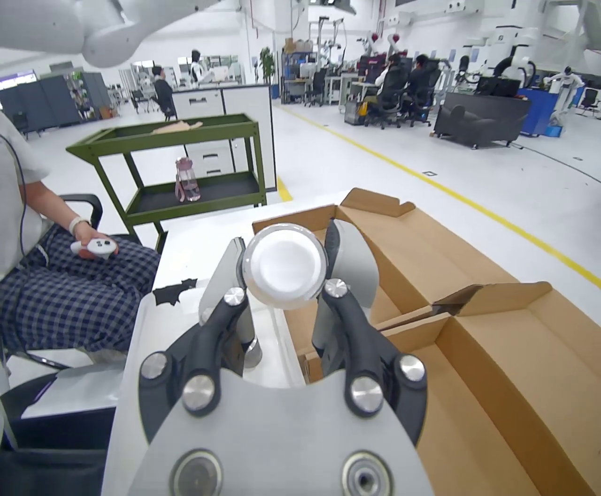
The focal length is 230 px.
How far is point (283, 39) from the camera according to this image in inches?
209.85

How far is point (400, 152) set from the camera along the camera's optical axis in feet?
9.546

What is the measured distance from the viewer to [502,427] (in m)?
0.234

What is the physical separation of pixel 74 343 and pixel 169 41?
23.464ft

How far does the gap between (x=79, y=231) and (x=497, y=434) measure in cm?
100.0

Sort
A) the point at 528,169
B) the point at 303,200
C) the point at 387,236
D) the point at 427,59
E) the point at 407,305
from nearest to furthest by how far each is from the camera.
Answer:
the point at 407,305, the point at 387,236, the point at 303,200, the point at 528,169, the point at 427,59

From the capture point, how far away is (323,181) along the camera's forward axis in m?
2.281

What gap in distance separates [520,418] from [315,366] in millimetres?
235

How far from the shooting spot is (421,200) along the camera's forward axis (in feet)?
6.214

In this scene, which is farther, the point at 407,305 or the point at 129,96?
the point at 129,96

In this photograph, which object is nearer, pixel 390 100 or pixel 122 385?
pixel 122 385

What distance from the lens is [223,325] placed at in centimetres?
7.8

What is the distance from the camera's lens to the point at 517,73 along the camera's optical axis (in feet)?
8.310

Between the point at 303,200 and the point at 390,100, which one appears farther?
the point at 390,100

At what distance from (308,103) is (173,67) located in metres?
3.422

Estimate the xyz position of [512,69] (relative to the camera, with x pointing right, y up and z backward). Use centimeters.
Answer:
(281.9, 217.7, -251.2)

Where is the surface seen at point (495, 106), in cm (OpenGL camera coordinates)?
(266.2, 174.9, -268.4)

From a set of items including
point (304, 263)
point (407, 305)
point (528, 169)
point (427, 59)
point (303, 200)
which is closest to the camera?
point (304, 263)

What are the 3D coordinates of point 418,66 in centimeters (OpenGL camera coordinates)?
(218.9, 299.4, -364.8)

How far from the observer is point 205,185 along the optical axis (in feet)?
4.209

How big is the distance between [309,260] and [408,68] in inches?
190.60

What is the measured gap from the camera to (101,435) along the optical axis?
0.511 metres

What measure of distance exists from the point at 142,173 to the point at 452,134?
4308 mm
